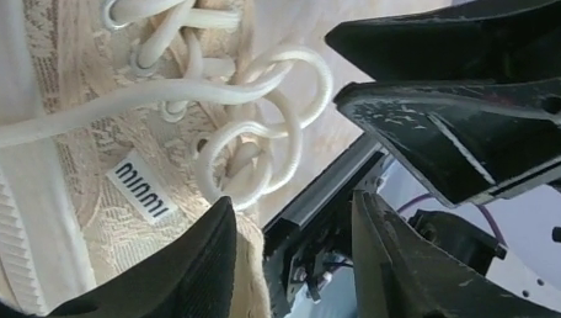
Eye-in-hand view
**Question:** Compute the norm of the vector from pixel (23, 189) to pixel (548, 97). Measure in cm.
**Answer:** 18.3

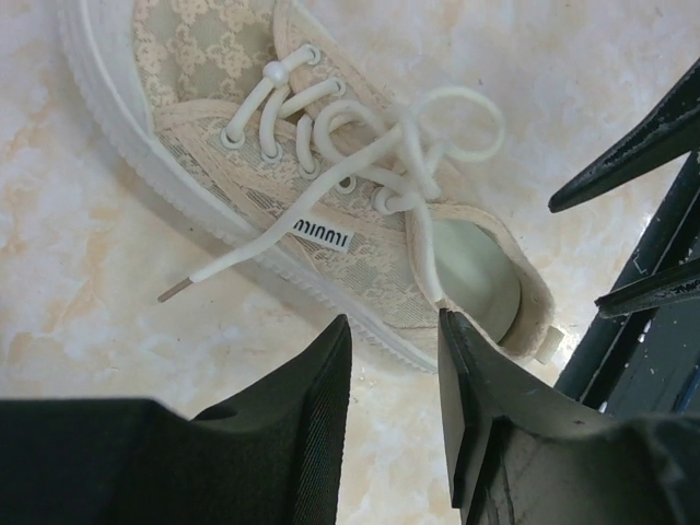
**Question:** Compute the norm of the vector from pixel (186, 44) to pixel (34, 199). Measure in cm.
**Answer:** 9.4

